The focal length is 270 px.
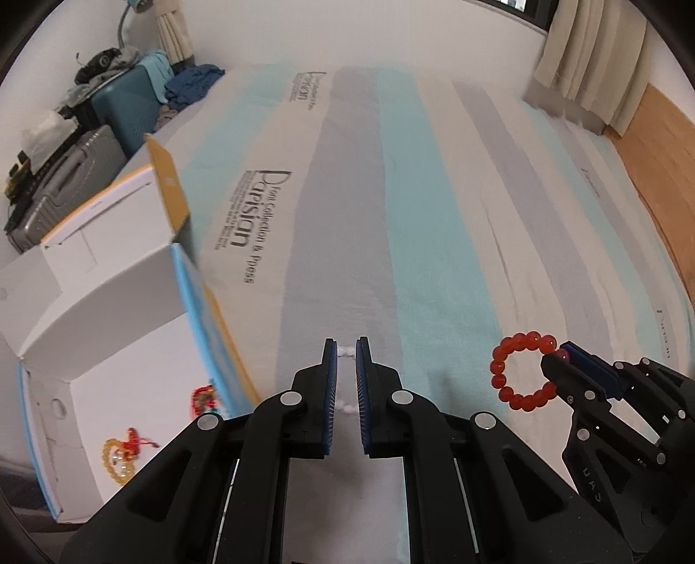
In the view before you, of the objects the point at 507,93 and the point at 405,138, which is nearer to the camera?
the point at 405,138

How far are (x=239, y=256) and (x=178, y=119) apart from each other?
0.701 m

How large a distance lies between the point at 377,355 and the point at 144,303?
0.964 feet

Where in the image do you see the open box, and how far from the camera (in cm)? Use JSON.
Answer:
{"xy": [130, 304], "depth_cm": 24.5}

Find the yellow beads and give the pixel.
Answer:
(117, 460)

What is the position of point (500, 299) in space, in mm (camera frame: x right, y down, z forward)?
(230, 20, 350)

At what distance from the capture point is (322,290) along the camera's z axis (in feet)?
1.143

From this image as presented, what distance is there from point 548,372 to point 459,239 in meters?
0.313

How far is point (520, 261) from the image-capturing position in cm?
39.0

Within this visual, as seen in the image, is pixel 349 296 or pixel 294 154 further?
pixel 294 154

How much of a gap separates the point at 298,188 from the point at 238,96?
22.34 inches

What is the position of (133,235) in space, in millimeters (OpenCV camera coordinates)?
(-389, -92, 372)

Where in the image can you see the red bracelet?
[496,367]

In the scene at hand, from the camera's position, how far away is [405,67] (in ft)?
2.525

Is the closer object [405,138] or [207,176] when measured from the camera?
[207,176]

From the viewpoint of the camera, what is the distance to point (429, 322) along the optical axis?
329 millimetres

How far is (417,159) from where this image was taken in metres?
0.522

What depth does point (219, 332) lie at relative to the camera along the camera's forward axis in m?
0.256

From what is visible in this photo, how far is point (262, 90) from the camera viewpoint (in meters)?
0.678

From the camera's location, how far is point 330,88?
679 millimetres
